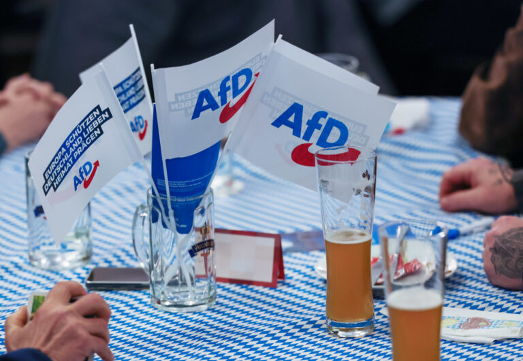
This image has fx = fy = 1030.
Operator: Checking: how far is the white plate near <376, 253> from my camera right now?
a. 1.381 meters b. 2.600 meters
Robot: a.
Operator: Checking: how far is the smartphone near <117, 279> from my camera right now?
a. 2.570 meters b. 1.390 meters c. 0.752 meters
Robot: b.
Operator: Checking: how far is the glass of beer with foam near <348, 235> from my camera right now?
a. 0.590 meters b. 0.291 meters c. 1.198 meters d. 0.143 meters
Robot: c.
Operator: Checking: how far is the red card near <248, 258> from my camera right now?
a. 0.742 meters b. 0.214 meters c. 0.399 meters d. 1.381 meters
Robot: d.
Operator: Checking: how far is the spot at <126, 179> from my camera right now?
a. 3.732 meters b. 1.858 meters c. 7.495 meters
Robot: b.
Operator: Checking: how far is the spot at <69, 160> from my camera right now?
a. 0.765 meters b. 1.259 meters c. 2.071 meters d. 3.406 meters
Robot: b.
